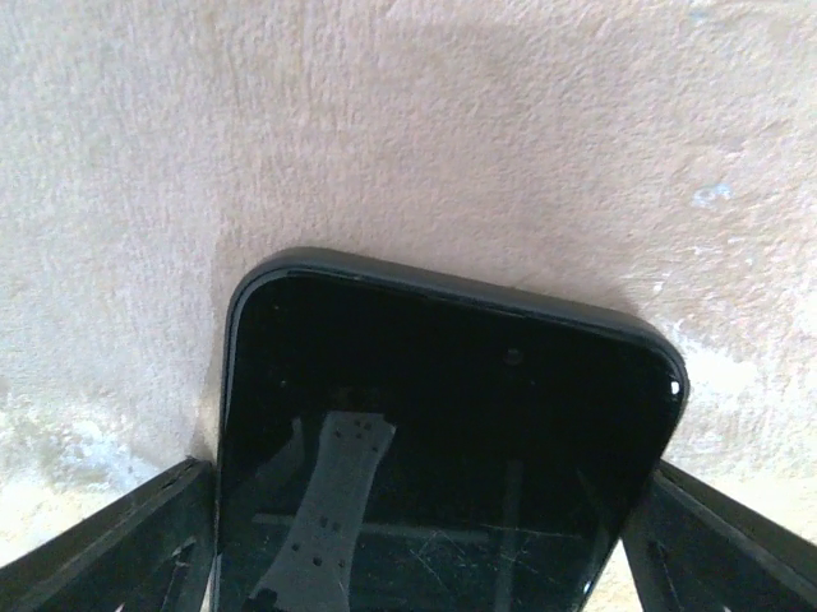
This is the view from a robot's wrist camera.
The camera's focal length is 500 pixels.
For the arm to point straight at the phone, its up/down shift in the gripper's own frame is 14 mm up.
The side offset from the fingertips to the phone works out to 4 mm right.
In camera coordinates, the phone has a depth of 86 mm.
